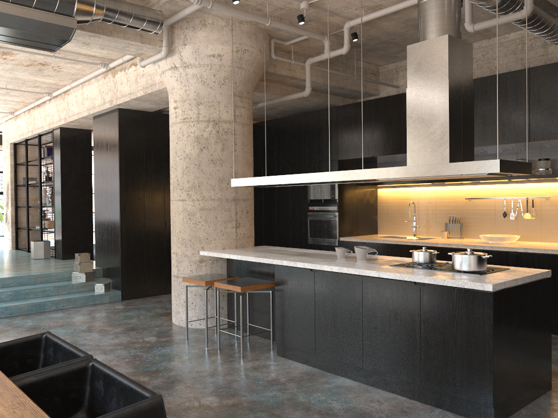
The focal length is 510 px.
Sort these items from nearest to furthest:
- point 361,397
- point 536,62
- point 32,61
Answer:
point 361,397 < point 536,62 < point 32,61

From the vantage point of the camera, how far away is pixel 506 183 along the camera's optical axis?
23.1 ft

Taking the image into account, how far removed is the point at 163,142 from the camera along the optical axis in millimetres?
8384

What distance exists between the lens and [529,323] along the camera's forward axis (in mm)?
3746

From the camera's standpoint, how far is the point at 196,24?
229 inches

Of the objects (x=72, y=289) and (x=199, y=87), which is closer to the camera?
(x=199, y=87)

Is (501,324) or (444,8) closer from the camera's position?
(501,324)

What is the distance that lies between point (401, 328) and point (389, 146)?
12.7ft

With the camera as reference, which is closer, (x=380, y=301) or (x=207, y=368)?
(x=380, y=301)

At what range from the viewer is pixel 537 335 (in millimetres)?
3848

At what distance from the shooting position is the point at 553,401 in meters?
3.80

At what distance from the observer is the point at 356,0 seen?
18.9 feet

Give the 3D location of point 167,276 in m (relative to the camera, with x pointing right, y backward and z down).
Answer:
(-1.86, -8.44, 1.13)

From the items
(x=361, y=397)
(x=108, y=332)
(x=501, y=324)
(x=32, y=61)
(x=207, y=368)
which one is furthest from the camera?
(x=32, y=61)

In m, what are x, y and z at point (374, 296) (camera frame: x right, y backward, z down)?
(0.77, -4.07, 0.70)

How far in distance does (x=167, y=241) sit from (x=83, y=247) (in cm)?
256

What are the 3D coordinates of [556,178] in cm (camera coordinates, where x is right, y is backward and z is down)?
(343, -631, -38)

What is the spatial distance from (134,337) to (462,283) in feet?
12.4

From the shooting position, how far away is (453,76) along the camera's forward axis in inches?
155

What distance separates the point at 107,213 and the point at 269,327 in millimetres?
3992

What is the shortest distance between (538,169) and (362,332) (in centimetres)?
383

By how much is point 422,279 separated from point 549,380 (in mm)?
1380

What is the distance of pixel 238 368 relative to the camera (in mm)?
4617
